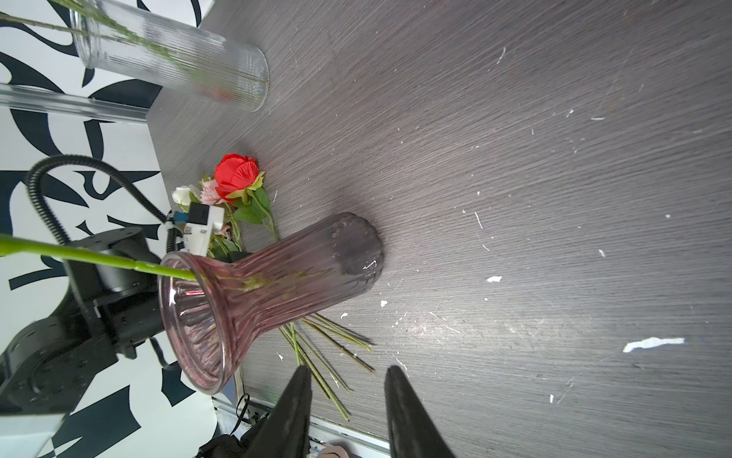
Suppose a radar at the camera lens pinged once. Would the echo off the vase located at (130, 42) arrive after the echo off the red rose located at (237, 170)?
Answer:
No.
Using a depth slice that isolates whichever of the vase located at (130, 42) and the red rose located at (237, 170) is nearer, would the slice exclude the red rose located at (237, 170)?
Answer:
Yes.
